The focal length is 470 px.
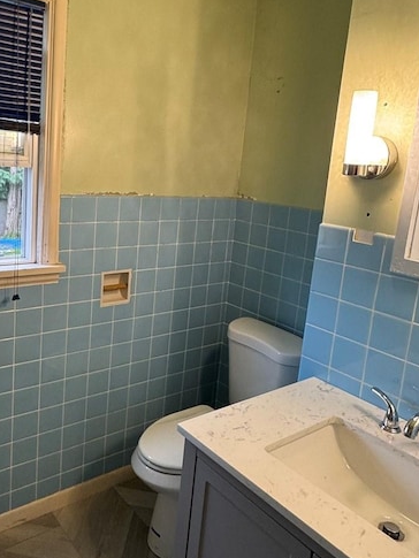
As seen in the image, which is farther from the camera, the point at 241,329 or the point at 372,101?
the point at 241,329

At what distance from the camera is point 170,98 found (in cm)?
196

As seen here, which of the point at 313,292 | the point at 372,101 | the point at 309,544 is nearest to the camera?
the point at 309,544

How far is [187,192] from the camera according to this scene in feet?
7.02

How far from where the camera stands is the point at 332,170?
151cm

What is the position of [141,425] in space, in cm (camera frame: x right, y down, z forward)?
(-34, 70, 228)

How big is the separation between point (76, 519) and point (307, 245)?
1.54 meters

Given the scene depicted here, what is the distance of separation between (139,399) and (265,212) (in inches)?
42.3

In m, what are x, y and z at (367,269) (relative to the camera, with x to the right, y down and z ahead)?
(0.47, -0.03, 1.46)

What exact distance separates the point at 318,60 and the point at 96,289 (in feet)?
4.39

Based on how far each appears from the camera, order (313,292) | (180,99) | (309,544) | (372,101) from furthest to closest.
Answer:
1. (180,99)
2. (313,292)
3. (372,101)
4. (309,544)

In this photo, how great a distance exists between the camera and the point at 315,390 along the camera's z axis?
154 centimetres

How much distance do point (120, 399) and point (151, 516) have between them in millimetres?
512

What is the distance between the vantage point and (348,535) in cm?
98

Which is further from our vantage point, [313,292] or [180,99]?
[180,99]

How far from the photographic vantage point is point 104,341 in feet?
6.63

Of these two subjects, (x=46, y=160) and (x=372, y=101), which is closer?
(x=372, y=101)

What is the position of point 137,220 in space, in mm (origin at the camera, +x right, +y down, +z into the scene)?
(-317, -260, 1986)

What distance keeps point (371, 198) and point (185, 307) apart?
112 centimetres

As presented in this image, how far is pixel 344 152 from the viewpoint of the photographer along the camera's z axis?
1.45 m

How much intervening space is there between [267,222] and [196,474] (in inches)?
50.6

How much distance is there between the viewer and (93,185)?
1.81 metres

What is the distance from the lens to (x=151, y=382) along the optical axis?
7.41 feet
